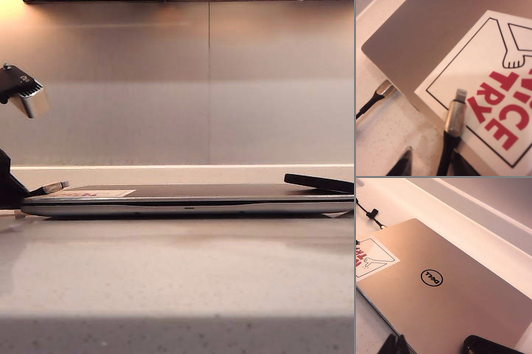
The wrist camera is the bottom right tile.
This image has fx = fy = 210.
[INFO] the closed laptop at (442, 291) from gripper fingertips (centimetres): 26
